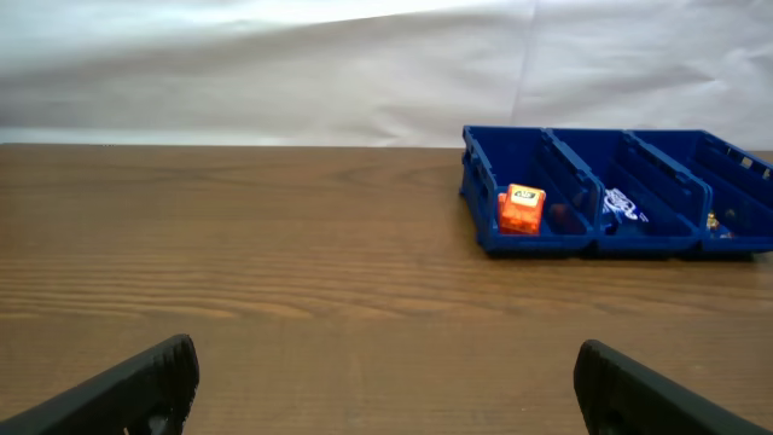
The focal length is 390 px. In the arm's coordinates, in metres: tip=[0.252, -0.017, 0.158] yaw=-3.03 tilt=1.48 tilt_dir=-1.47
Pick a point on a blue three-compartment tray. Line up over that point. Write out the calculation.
Blue three-compartment tray: pixel (685, 175)
Spot straight below the gripper: below the image
Error right in the image ~ 0.279 m
Error up in the image ~ 0.289 m
Image right, in the arm's axes = (cos(yaw), sin(yaw)) = (cos(-3.03), sin(-3.03)) = (-0.994, -0.111)
Image up, in the arm's axes = (-sin(yaw), cos(yaw)) = (0.111, -0.994)
Move = error right * image right + error up * image up = 0.279 * (-0.994, -0.111) + 0.289 * (0.111, -0.994) = (-0.245, -0.318) m
New position = tip + move = (0.252, -0.017) + (-0.245, -0.318) = (0.007, -0.335) m
Distance to move = sqrt((-0.245)**2 + (-0.318)**2) = 0.401 m
Lined up already (within 0.02 m)? 0.401 >= 0.02, so no
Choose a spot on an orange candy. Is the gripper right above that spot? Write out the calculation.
Orange candy: pixel (522, 203)
Spot straight below the gripper: below the image
Error right in the image ~ 0.130 m
Error up in the image ~ 0.283 m
Image right, in the arm's axes = (cos(yaw), sin(yaw)) = (cos(-3.03), sin(-3.03)) = (-0.994, -0.111)
Image up, in the arm's axes = (-sin(yaw), cos(yaw)) = (0.111, -0.994)
Move = error right * image right + error up * image up = 0.130 * (-0.994, -0.111) + 0.283 * (0.111, -0.994) = (-0.098, -0.296) m
New position = tip + move = (0.252, -0.017) + (-0.098, -0.296) = (0.154, -0.313) m
Distance to move = sqrt((-0.098)**2 + (-0.296)**2) = 0.312 m
Lined up (within 0.02 m)? 0.312 >= 0.02, so no
